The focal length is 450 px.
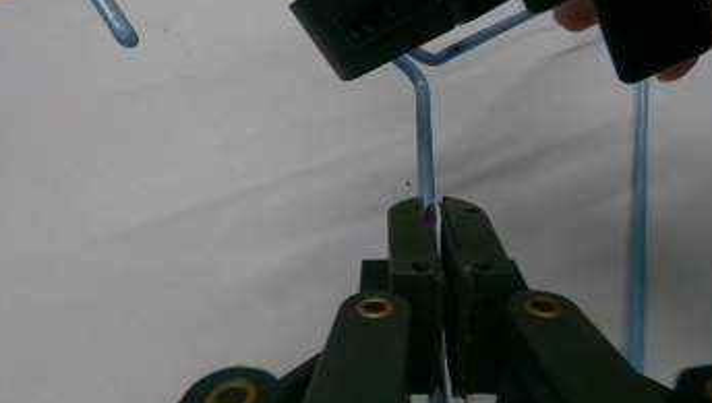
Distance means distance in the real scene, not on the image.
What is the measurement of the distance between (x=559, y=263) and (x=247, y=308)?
0.111 m

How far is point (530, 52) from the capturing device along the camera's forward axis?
0.234 meters

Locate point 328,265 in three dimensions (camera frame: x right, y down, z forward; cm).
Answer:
(-1.0, 2.3, 16.4)

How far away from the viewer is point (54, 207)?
0.645ft

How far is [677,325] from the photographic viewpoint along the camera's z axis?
0.135m

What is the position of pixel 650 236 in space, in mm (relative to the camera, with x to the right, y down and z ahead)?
(108, 13, 157)

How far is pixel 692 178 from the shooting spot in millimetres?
171

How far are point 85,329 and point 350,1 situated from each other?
5.48 inches

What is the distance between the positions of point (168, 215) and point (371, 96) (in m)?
0.108

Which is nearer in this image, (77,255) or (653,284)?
(653,284)

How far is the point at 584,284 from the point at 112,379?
0.158 m

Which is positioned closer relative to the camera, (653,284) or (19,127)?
(653,284)

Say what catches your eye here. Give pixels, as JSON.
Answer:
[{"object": "hanger", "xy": [425, 127]}]

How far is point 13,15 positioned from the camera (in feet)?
1.023

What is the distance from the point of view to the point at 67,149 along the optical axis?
0.220 metres

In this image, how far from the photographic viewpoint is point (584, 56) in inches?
8.93

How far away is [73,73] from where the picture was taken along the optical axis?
10.28 inches

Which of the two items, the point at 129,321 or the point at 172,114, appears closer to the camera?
the point at 129,321
